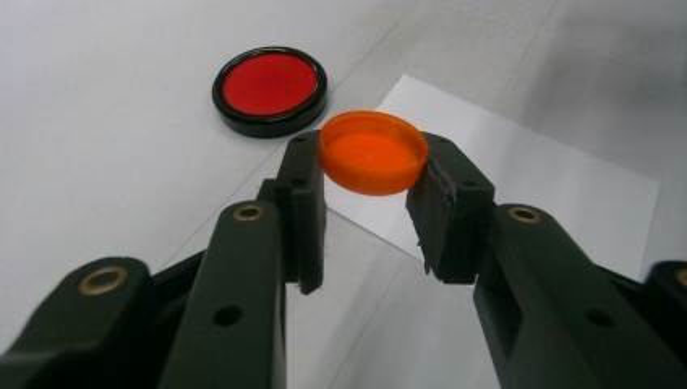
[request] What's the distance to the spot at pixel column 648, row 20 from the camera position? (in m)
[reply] The camera sees the spot at pixel column 648, row 20 at a depth of 0.263 meters.
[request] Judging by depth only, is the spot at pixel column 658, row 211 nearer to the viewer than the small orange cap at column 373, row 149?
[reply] No.
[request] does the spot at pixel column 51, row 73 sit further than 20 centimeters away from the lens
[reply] Yes.
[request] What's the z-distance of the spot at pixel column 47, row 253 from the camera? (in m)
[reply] The camera sees the spot at pixel column 47, row 253 at a depth of 0.166 meters.
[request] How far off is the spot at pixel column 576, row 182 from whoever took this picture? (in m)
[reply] The z-distance from the camera to the spot at pixel column 576, row 182 is 0.184 meters.
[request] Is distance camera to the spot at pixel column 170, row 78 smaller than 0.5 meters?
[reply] Yes.
